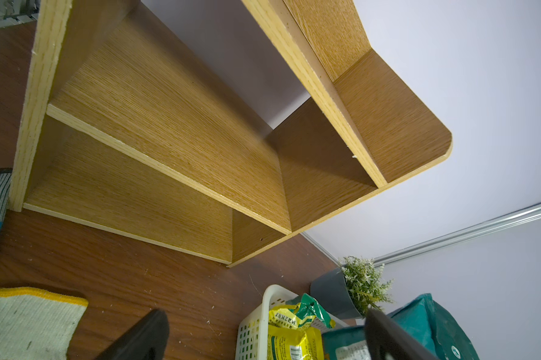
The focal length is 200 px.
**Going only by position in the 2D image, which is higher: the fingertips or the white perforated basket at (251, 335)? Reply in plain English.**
In the 2D image, the fingertips appear higher than the white perforated basket at (251, 335).

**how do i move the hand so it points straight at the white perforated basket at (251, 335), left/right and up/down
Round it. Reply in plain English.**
Needs 0.02 m to the left and 0.24 m down to point at the white perforated basket at (251, 335).

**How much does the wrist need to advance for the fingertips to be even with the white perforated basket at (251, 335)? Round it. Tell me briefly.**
Still 0.13 m.

